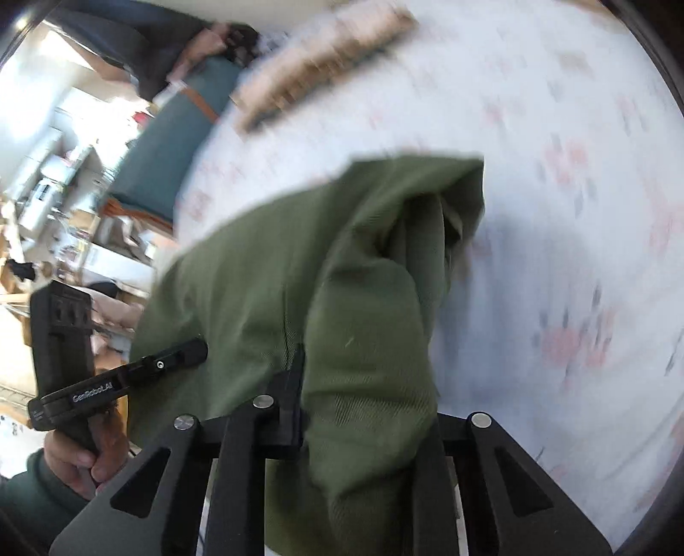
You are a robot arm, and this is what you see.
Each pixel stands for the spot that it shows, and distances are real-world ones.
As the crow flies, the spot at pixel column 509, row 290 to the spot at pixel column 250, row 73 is 1135 millimetres.
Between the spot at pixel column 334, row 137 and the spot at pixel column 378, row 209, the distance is 209 millimetres.
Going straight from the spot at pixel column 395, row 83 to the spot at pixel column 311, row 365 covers 292 millimetres.
